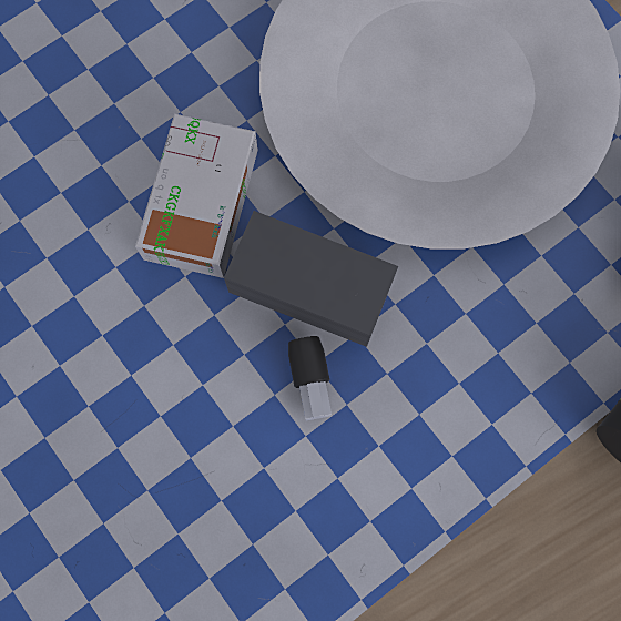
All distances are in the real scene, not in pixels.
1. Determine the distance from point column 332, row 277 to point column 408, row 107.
0.10 m
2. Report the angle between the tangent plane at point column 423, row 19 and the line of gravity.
90 degrees
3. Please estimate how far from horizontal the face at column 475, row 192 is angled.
25 degrees
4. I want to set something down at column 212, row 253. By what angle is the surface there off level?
0 degrees
